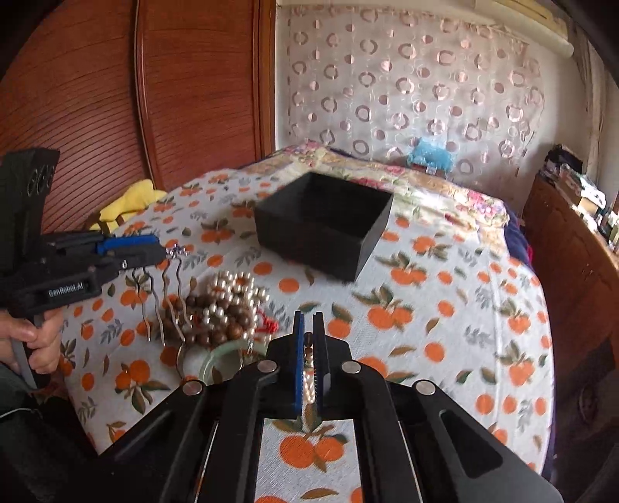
> How far off is the wooden headboard @ (155, 97) from the spot at pixel (175, 373)?
(A) 38.6 inches
(B) 27.1 inches
A
> For this photo, is the wooden headboard @ (155, 97) or the spot at pixel (478, 183) closer to the camera?
(A) the spot at pixel (478, 183)
(B) the wooden headboard @ (155, 97)
B
> From where the camera sits, does the spot at pixel (135, 192) lie nearer than the spot at pixel (440, 81)?
(A) No
(B) Yes
B
